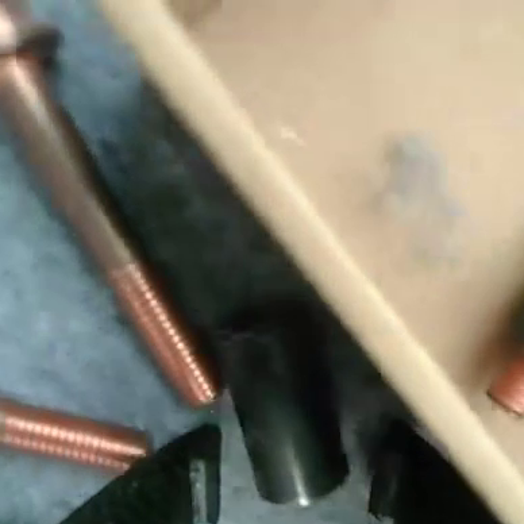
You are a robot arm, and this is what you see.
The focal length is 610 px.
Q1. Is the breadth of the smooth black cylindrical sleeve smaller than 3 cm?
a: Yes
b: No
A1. a

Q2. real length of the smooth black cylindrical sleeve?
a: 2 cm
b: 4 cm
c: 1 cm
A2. b

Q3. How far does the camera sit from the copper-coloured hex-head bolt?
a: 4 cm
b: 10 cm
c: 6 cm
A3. b

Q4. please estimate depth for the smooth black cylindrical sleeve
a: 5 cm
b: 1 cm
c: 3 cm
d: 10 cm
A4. d

